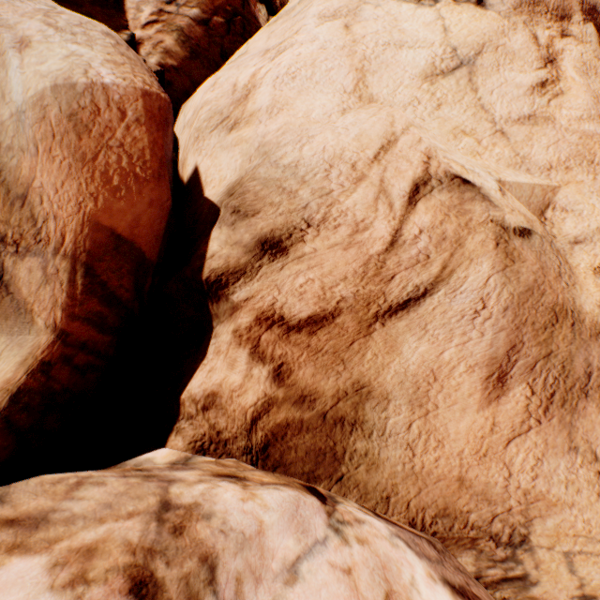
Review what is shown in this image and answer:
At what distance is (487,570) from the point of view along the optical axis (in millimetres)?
3189

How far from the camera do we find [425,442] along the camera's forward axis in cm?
320

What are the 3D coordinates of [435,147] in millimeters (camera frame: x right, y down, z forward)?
(1714, -1927, 3795)

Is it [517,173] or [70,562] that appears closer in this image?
[70,562]

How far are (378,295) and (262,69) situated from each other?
14.1 feet

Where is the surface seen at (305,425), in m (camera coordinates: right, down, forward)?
(0.06, 1.37, 3.28)

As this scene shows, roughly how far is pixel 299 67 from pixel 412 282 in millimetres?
3965

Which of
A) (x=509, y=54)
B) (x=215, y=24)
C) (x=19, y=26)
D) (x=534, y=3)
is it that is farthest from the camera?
(x=215, y=24)

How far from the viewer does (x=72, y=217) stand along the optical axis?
3.01m

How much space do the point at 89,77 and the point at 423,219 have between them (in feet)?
12.4

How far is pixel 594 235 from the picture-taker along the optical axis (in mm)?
4117

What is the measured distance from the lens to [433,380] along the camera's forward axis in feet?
10.6

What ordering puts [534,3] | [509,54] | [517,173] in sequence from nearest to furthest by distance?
[517,173] → [509,54] → [534,3]

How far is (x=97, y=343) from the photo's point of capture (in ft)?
11.0

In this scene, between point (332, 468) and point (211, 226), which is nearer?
point (332, 468)

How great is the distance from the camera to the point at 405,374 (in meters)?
3.30

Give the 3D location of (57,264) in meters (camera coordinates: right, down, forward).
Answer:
(-2.46, -0.36, 3.05)

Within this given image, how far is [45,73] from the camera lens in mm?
2916

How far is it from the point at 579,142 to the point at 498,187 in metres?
2.08

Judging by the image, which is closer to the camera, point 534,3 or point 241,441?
point 241,441

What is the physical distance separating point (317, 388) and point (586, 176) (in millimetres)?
5019

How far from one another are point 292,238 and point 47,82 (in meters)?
2.78

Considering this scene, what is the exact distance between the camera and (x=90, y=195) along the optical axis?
3.00 meters
